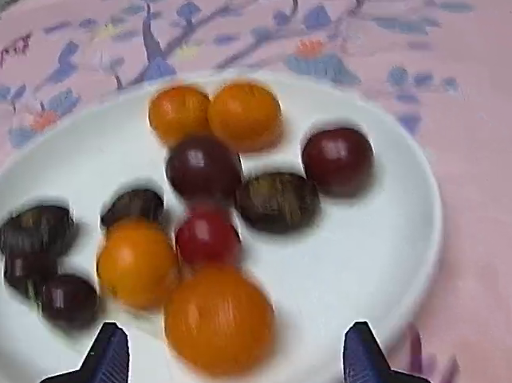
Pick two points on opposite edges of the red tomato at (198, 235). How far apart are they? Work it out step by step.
Real size ≈ 2.9 cm
Opposite edges: (175, 238), (236, 232)
Apparent size = √((236 − 175)² + (238 − 232)²) = 61 px
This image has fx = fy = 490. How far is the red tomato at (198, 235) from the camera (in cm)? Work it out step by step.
Distance = focal length × real size ÷ apparent size = 490 × 2.9 ÷ 61 = 23.3 cm
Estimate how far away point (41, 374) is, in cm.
19.8
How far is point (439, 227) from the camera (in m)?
0.20
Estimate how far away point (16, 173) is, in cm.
29.2
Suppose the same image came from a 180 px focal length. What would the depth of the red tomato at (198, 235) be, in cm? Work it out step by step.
Distance = focal length × real size ÷ apparent size = 180 × 2.9 ÷ 61 = 8.6 cm
